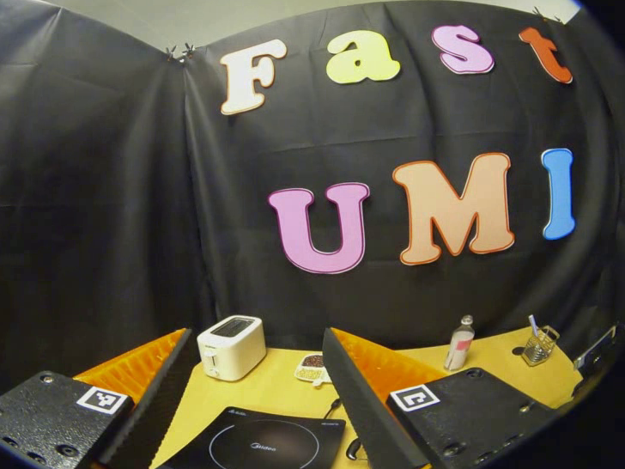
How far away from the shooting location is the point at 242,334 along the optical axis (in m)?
0.679

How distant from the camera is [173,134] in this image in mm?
788

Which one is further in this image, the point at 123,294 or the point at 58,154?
the point at 123,294

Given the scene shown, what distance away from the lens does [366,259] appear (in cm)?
77.0

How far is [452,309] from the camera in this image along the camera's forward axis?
28.62 inches

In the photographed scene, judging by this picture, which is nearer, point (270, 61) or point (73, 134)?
point (73, 134)

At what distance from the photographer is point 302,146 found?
755 millimetres

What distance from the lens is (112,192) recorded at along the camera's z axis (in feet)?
1.805

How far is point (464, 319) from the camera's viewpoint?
1.930 feet

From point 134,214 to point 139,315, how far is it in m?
0.324

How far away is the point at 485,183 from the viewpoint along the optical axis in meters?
0.619

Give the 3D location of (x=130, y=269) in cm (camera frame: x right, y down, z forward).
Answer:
(-46.9, 11.6, 60.3)

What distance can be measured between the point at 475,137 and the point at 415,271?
44.1cm

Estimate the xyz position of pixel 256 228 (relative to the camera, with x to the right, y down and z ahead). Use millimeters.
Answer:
(-178, -19, 857)

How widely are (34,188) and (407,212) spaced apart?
2.935ft

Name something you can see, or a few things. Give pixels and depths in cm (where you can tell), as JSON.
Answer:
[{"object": "cooktop", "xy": [257, 450]}, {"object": "white toaster", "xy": [231, 345], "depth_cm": 63.1}]

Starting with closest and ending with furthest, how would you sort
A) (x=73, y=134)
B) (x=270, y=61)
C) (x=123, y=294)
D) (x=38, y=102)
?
(x=38, y=102)
(x=73, y=134)
(x=123, y=294)
(x=270, y=61)

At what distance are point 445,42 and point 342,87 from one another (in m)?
0.387
